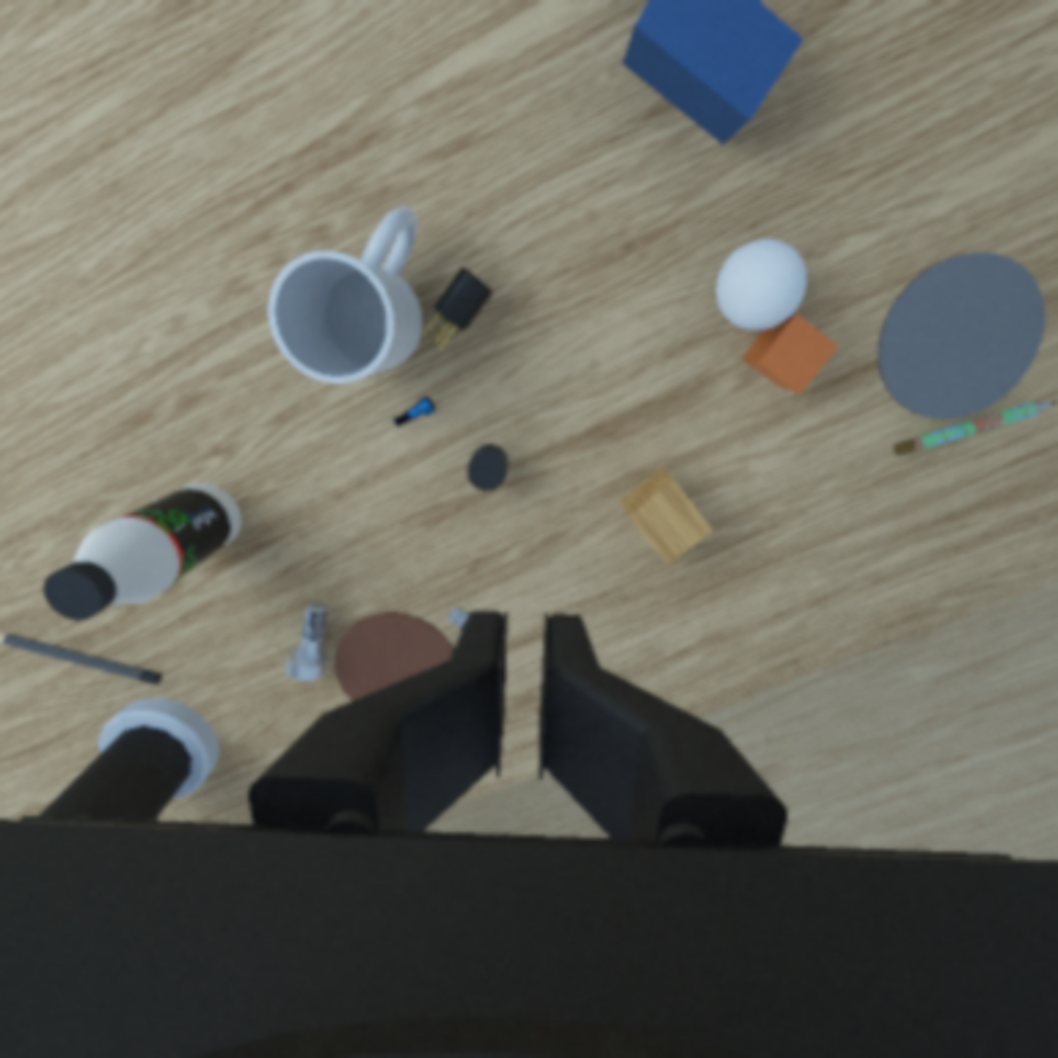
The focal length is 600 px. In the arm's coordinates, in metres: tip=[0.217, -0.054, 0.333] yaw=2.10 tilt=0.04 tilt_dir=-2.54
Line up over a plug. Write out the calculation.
Plug: at (458, 304)
Where the gripper would land: (535, 410)
Offset right in the picture ≈ -0.049 m
Offset up in the picture ≈ 0.067 m
Picture right, in the arm's axes = (cos(yaw), sin(yaw)) = (cos(2.10), sin(2.10)) = (-0.505, 0.863)
Picture up, in the arm's axes = (-sin(yaw), cos(yaw)) = (-0.863, -0.505)
Move = offset right × picture right + offset up × picture up = -0.049 × (-0.505, 0.863) + 0.067 × (-0.863, -0.505) = (-0.033, -0.076) m
Goal = tip + move = (0.217, -0.054) + (-0.033, -0.076) = (0.184, -0.130) m
Length of the move = √((-0.033)² + (-0.076)²) = 0.083 m
Lined up before the move (within 0.02 m)? 0.083 ≥ 0.02, so no
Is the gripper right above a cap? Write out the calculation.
Cap: at (489, 467)
Where the gripper would land: (535, 410)
Offset right in the picture ≈ -0.029 m
Offset up in the picture ≈ -0.034 m
Picture right, in the arm's axes = (cos(yaw), sin(yaw)) = (cos(2.10), sin(2.10)) = (-0.505, 0.863)
Picture up, in the arm's axes = (-sin(yaw), cos(yaw)) = (-0.863, -0.505)
Move = offset right × picture right + offset up × picture up = -0.029 × (-0.505, 0.863) + (-0.034) × (-0.863, -0.505) = (0.044, -0.008) m
Goal = tip + move = (0.217, -0.054) + (0.044, -0.008) = (0.261, -0.062) m
Length of the move = √(0.044² + (-0.008)²) = 0.045 m
Lined up (within 0.02 m)? 0.045 ≥ 0.02, so no
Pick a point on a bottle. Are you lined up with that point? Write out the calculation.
Bottle: at (144, 552)
Where the gripper would land: (535, 410)
Offset right in the picture ≈ -0.222 m
Offset up in the picture ≈ -0.076 m
Picture right, in the arm's axes = (cos(yaw), sin(yaw)) = (cos(2.10), sin(2.10)) = (-0.505, 0.863)
Picture up, in the arm's axes = (-sin(yaw), cos(yaw)) = (-0.863, -0.505)
Move = offset right × picture right + offset up × picture up = -0.222 × (-0.505, 0.863) + (-0.076) × (-0.863, -0.505) = (0.178, -0.153) m
Goal = tip + move = (0.217, -0.054) + (0.178, -0.153) = (0.395, -0.207) m
Length of the move = √(0.178² + (-0.153)²) = 0.235 m
Lined up (within 0.02 m)? 0.235 ≥ 0.02, so no
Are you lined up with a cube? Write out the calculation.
Cube: at (789, 354)
Where the gripper would land: (535, 410)
Offset right in the picture ≈ 0.155 m
Offset up in the picture ≈ 0.047 m
Picture right, in the arm's axes = (cos(yaw), sin(yaw)) = (cos(2.10), sin(2.10)) = (-0.505, 0.863)
Picture up, in the arm's axes = (-sin(yaw), cos(yaw)) = (-0.863, -0.505)
Move = offset right × picture right + offset up × picture up = 0.155 × (-0.505, 0.863) + 0.047 × (-0.863, -0.505) = (-0.119, 0.110) m
Goal = tip + move = (0.217, -0.054) + (-0.119, 0.110) = (0.098, 0.056) m
Length of the move = √((-0.119)² + 0.110²) = 0.162 m
Lined up (within 0.02 m)? 0.162 ≥ 0.02, so no
